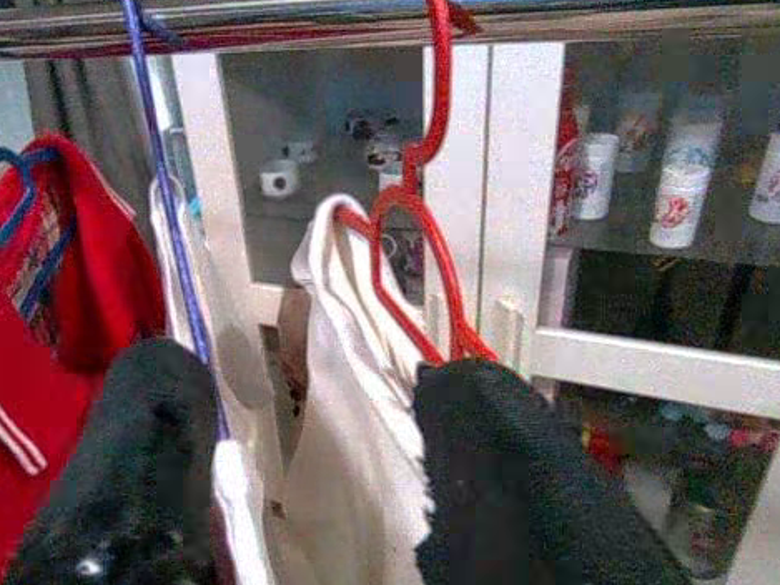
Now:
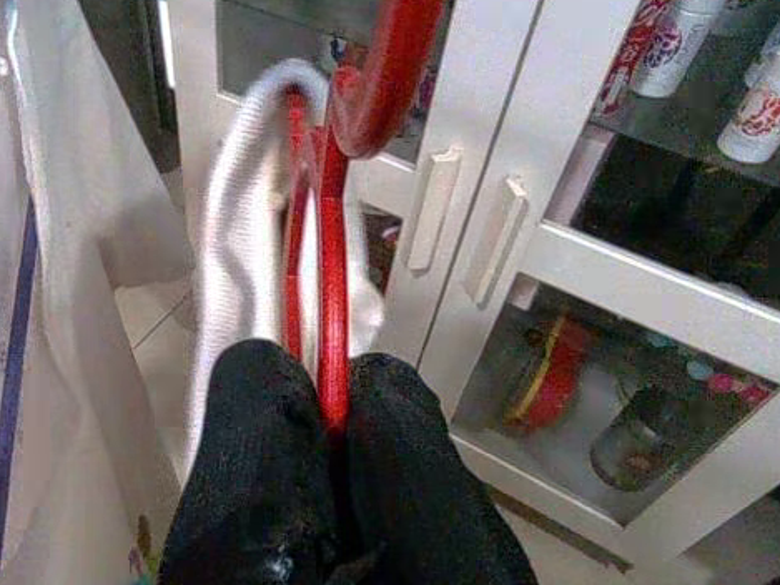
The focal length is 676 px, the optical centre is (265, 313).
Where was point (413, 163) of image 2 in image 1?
[423, 307]
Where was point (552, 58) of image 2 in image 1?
[506, 203]
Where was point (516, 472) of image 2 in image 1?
out of view
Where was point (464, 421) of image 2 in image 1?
hidden
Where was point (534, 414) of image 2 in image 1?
hidden
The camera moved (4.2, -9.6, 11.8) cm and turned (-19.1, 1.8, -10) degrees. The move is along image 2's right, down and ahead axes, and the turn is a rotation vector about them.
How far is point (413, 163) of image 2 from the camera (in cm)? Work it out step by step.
Match in image 1: (423, 307)
Lens distortion: small
With the camera's turn undone = (423, 307) rotated by (19.1, -1.8, 10) degrees = (428, 102)
Shift in y = 102 - 163 = -61 px
Pixels from centre = 102 - 313 = -211 px
Depth = (focal length * move down - pixels from centre * move ahead) / shift = (676 * (-9.6) - (-211) * 11.8) / (-61) = (-6489.6 - (-2489.8)) / (-61) = -3999.8 / (-61) = 65.6 cm
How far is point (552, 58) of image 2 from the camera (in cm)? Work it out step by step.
Match in image 1: (506, 203)
Lens distortion: small
With the camera's turn undone = (506, 203) rotated by (19.1, -1.8, 10) degrees = (545, 2)
Shift in y = 2 - 58 = -56 px
Pixels from centre = 2 - 313 = -311 px
Depth = (focal length * move down - pixels from centre * move ahead) / shift = (676 * (-9.6) - (-311) * 11.8) / (-56) = (-6489.6 - (-3669.8)) / (-56) = -2819.8 / (-56) = 50.4 cm
